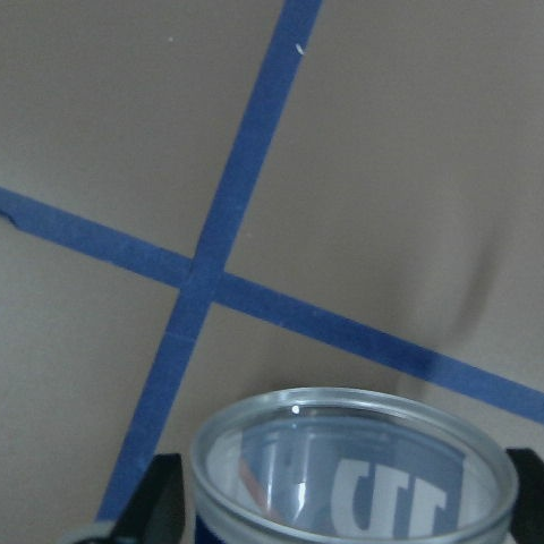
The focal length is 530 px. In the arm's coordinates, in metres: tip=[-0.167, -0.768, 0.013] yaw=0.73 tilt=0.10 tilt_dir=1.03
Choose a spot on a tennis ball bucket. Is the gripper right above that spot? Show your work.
Tennis ball bucket: pixel (326, 465)
Where the gripper would land: (339, 462)
Gap right in the picture ≈ -0.003 m
Gap up in the picture ≈ -0.001 m
Picture right, in the arm's axes = (cos(yaw), sin(yaw)) = (cos(0.73), sin(0.73)) = (0.745, 0.667)
Picture up, in the arm's axes = (-sin(yaw), cos(yaw)) = (-0.667, 0.745)
Move = gap right × picture right + gap up × picture up = -0.003 × (0.745, 0.667) + (-0.001) × (-0.667, 0.745) = (-0.002, -0.003) m
Goal = tip + move = (-0.167, -0.768) + (-0.002, -0.003) = (-0.169, -0.771) m
Distance to move = √((-0.002)² + (-0.003)²) = 0.004 m
Lined up (within 0.02 m)? 0.004 < 0.02, so yes
